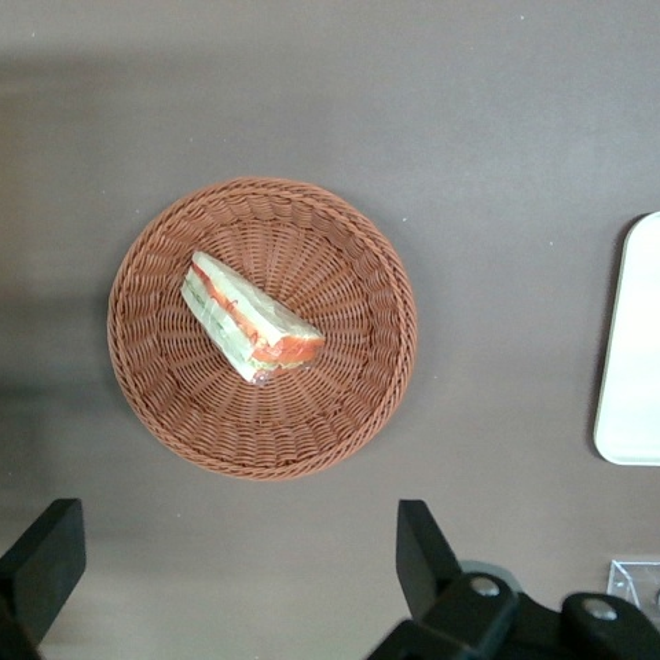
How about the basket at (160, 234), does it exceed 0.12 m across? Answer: Yes
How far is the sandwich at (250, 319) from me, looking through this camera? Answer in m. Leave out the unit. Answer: 0.446
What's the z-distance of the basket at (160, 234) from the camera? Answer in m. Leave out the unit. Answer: 0.489
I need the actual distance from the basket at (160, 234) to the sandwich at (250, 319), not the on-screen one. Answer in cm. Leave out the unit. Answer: 12.5
